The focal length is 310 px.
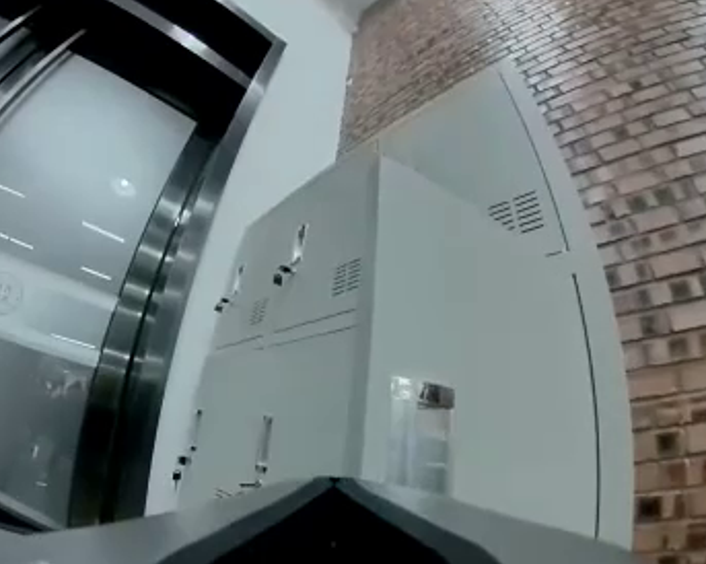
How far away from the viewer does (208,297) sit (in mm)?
893

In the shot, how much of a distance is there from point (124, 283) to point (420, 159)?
0.959 metres

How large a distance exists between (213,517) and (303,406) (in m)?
0.449

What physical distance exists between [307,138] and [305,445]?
4.937ft

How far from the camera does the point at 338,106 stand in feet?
6.344

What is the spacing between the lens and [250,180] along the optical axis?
1.168 metres

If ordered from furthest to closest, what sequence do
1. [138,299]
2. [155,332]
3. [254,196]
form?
[254,196], [138,299], [155,332]

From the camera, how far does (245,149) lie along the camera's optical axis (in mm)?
1200

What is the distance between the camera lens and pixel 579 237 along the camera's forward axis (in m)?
0.312

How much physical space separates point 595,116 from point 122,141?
163.5 centimetres

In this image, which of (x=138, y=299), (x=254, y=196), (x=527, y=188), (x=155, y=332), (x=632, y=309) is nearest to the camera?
(x=527, y=188)

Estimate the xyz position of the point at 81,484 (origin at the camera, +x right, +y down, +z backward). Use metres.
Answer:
(-0.772, 0.543, -0.583)

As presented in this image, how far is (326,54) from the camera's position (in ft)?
6.808

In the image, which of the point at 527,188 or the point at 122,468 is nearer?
the point at 527,188

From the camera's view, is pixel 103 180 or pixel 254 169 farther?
pixel 254 169

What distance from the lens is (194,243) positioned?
0.911 metres

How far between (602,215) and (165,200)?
1.411 metres

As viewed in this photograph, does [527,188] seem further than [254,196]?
No

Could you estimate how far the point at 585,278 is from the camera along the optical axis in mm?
289

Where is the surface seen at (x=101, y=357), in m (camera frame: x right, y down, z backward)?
(-0.761, 0.205, -0.765)

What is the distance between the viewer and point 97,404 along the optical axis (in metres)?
0.707

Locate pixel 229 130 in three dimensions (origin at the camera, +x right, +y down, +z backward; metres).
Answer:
(-0.480, -0.610, -1.149)

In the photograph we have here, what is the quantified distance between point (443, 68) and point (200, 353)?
168.3 cm
